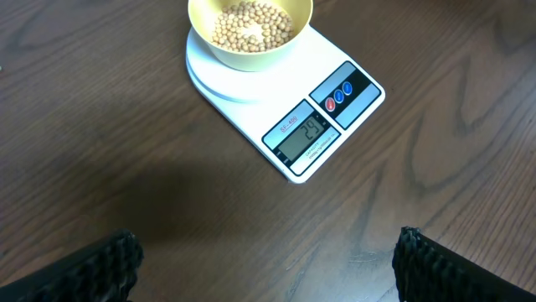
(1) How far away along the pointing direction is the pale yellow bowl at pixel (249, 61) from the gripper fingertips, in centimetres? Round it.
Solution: 20 centimetres
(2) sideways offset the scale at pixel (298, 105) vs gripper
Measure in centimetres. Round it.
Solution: Right 3 centimetres
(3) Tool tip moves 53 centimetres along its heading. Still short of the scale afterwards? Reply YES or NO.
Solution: NO
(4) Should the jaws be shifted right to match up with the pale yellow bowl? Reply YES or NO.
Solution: NO
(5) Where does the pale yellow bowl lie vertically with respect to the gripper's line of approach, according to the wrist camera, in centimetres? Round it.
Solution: Up 4 centimetres
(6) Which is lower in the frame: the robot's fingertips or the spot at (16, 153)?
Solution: The robot's fingertips
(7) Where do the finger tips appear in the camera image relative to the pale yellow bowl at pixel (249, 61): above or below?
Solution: Below
